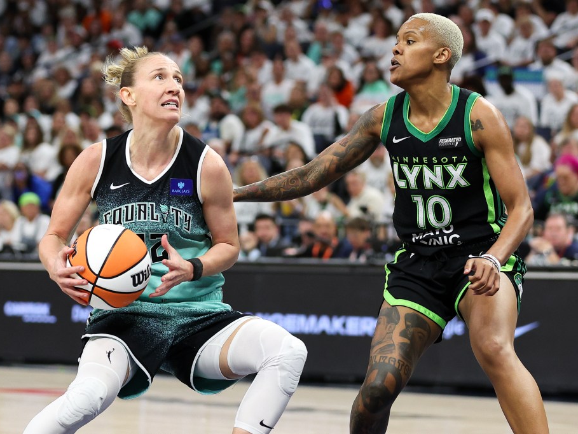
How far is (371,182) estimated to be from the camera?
38.3ft

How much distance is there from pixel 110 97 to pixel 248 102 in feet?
10.6

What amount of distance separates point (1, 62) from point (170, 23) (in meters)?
3.63

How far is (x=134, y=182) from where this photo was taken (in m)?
4.31

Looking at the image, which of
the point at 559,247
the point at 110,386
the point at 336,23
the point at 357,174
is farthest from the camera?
the point at 336,23

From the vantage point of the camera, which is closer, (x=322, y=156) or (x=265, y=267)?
(x=322, y=156)

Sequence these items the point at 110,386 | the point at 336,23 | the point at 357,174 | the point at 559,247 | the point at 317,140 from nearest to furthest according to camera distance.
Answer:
the point at 110,386
the point at 559,247
the point at 357,174
the point at 317,140
the point at 336,23

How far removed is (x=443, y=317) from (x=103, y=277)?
5.29ft

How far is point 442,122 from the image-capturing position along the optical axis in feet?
14.9

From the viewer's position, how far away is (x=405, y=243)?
4735mm

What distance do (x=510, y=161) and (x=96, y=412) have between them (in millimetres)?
2104

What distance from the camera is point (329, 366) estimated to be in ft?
30.5

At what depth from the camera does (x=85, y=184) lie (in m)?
4.32

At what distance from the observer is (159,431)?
648 centimetres

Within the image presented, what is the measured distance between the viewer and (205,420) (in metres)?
7.07

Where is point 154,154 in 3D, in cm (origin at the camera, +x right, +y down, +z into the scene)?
(-61, -28, 438)

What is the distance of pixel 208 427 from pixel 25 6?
15329 millimetres

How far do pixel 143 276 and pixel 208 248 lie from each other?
19.9 inches

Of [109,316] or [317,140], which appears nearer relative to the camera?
[109,316]

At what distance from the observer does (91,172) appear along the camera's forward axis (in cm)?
431

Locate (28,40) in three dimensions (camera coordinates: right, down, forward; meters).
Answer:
(-5.24, -3.55, 19.40)

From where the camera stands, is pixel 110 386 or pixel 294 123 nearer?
pixel 110 386

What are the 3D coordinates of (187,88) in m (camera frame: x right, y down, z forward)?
(-1.67, -2.11, 15.82)
